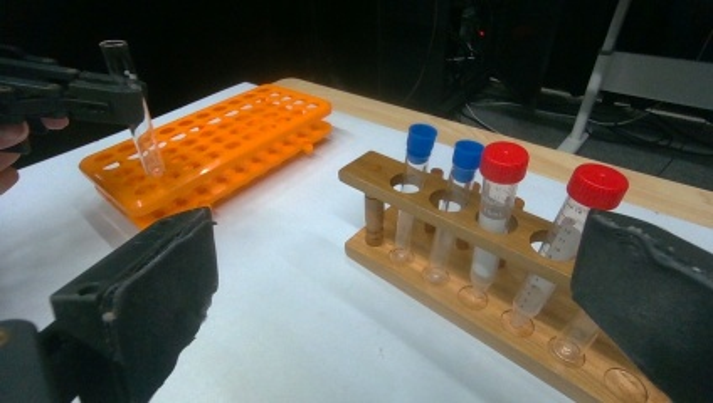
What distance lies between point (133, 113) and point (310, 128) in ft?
0.713

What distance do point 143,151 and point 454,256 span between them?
0.830 ft

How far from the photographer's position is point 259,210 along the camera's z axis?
1.166 ft

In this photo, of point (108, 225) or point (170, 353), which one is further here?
point (108, 225)

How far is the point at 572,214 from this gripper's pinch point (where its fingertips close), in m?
0.101

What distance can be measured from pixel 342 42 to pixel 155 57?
0.751 m

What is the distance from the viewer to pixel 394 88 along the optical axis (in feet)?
5.269

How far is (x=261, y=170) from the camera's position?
1.246 ft

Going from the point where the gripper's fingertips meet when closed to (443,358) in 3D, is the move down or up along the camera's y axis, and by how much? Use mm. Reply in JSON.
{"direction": "down", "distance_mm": 93}

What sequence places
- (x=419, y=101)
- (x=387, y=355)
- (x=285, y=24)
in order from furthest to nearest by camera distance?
(x=419, y=101), (x=285, y=24), (x=387, y=355)

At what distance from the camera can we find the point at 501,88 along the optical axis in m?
2.108

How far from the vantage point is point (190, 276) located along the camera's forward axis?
76 mm

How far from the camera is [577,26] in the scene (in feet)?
5.632

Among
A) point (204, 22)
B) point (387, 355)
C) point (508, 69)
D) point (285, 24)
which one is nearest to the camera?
point (387, 355)

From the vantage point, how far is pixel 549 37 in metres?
1.416

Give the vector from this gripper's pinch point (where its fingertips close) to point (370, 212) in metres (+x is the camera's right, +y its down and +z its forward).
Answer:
(0.002, 0.002, 0.155)

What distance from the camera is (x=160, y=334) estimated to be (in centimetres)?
6.7

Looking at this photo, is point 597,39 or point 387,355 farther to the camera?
point 597,39

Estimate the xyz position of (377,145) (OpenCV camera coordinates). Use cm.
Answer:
(2.6, -6.7, 44.2)

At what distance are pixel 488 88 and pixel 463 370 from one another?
2156 mm

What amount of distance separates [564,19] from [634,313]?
6.897ft

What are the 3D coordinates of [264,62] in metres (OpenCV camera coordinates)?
(-0.369, -0.560, 1.478)

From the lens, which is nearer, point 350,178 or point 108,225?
point 350,178

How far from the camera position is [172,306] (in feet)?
0.231

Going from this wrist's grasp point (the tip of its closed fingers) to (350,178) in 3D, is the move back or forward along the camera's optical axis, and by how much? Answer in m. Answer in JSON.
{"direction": "forward", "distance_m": 0.132}

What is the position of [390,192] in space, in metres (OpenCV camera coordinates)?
(0.022, -0.005, 0.226)

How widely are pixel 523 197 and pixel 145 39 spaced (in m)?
1.142
